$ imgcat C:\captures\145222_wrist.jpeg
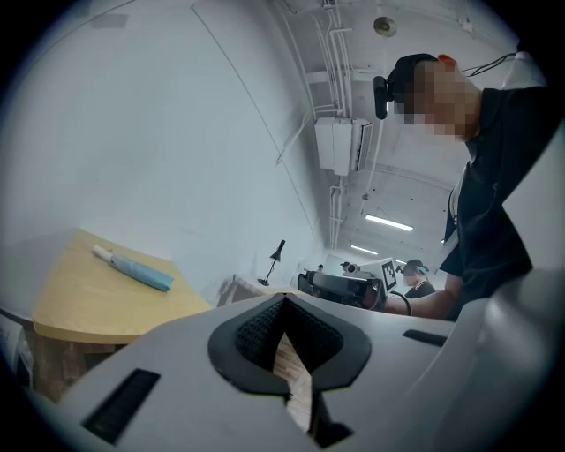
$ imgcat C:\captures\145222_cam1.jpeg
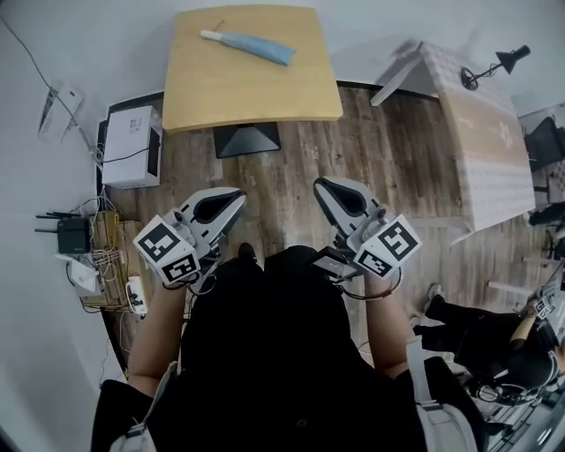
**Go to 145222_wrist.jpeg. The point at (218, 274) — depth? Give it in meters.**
1.11 metres

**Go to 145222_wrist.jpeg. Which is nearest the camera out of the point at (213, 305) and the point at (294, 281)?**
the point at (213, 305)

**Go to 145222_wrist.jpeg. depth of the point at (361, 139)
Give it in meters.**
1.42 metres

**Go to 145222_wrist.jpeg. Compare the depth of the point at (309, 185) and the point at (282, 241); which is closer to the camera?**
the point at (282, 241)

